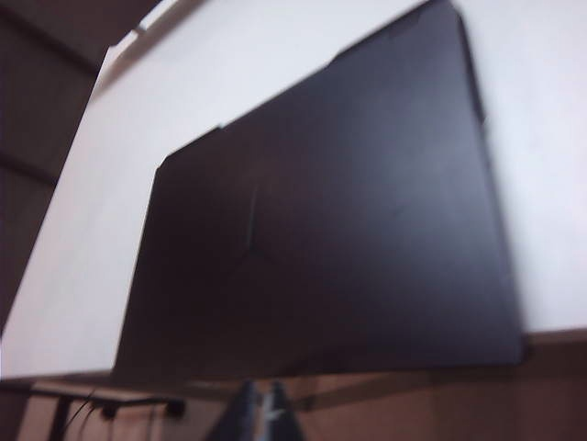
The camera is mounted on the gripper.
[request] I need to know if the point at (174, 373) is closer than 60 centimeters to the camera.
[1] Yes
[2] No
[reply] [1] Yes
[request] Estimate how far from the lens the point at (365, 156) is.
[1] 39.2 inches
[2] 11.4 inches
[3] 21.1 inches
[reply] [2] 11.4 inches
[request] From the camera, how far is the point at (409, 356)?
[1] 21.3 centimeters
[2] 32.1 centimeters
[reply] [1] 21.3 centimeters
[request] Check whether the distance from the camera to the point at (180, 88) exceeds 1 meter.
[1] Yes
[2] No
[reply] [2] No
